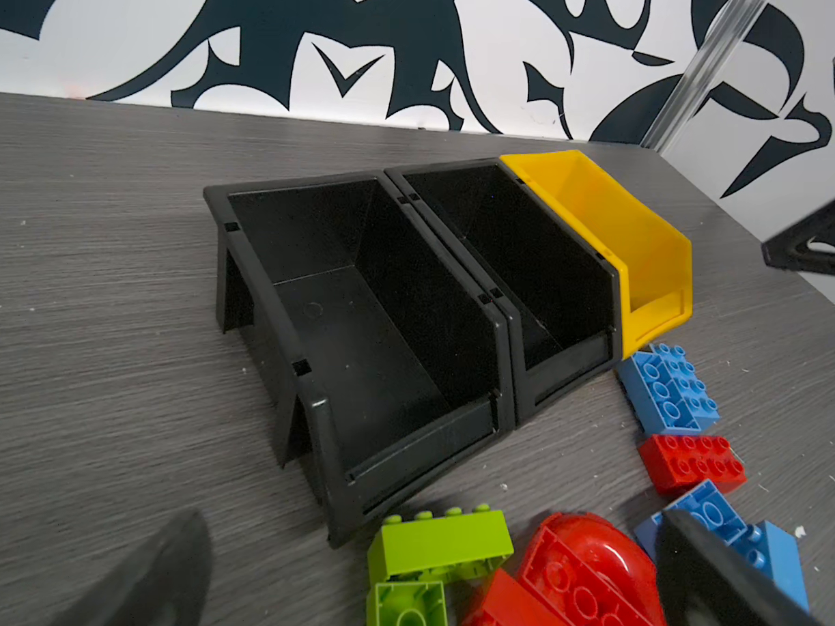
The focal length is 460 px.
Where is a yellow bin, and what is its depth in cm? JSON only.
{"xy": [640, 243], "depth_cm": 43.5}
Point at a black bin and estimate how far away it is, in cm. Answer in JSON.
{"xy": [376, 337], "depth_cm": 32.4}
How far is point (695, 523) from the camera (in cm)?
8.6
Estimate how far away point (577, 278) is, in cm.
35.7
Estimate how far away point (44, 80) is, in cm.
42.1
